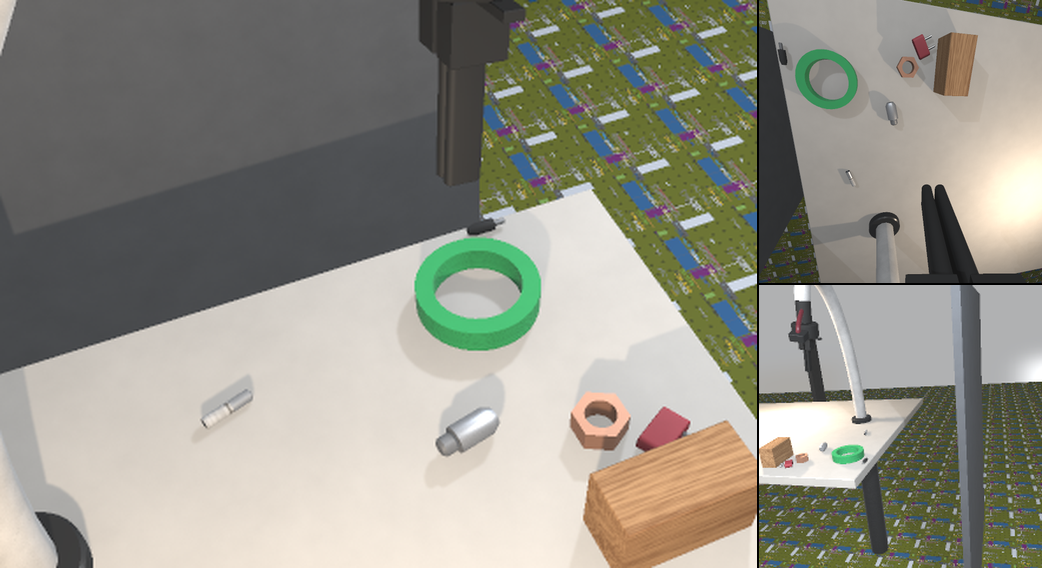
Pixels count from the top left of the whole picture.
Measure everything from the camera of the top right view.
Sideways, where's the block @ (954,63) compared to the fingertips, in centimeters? I'd say 6.5cm to the right.
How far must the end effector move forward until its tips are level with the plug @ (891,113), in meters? 0.253m from the fingertips.
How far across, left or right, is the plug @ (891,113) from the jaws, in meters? It comes to 0.056m to the left.
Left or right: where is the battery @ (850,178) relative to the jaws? Confirmed: left.
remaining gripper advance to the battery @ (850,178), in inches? 10.6in along the approach axis.
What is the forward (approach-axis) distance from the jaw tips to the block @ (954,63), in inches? I'd say 8.5in.
